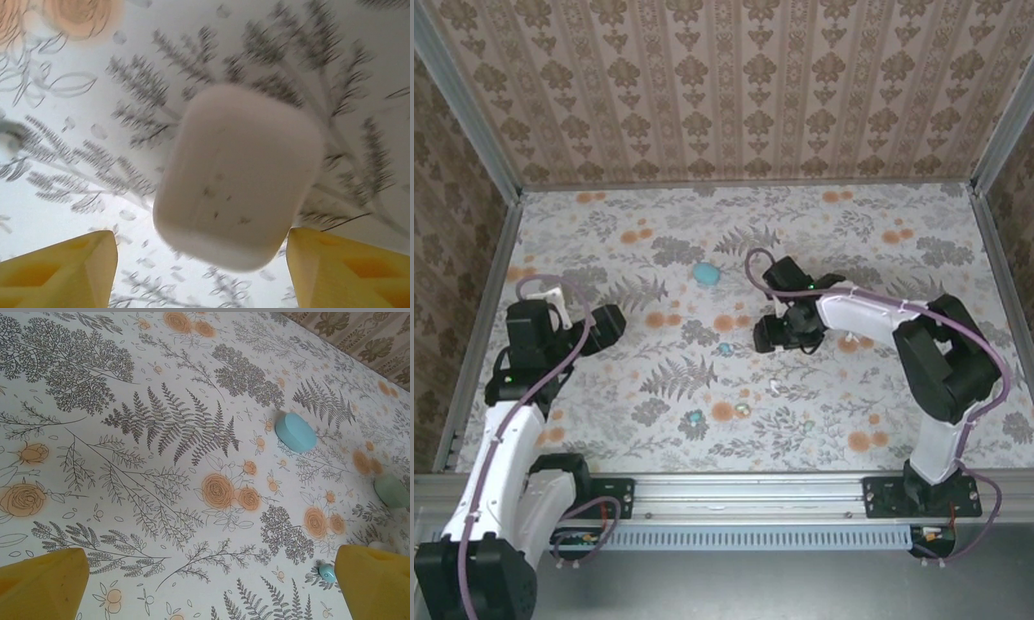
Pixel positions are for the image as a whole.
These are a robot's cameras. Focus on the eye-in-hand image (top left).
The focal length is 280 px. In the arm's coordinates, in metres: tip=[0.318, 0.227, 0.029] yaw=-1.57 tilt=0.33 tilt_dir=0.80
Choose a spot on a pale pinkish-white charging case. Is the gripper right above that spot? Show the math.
Pale pinkish-white charging case: at (240, 174)
Where the gripper would land: (201, 242)
Offset right in the picture: about 0.013 m
Offset up in the picture: about 0.025 m
Picture right, in the arm's axes = (cos(yaw), sin(yaw)) = (cos(-1.57), sin(-1.57)) = (0.001, -1.000)
Picture up, in the arm's axes = (-sin(yaw), cos(yaw)) = (1.000, 0.001)
Move = offset right * picture right + offset up * picture up = 0.013 * (0.001, -1.000) + 0.025 * (1.000, 0.001) = (0.025, -0.013) m
New position = tip + move = (0.318, 0.227) + (0.025, -0.013) = (0.343, 0.214) m
Length of the move = sqrt(0.025^2 + (-0.013)^2) = 0.028 m
Lined up (within 0.02 m)? 0.028 >= 0.02, so no
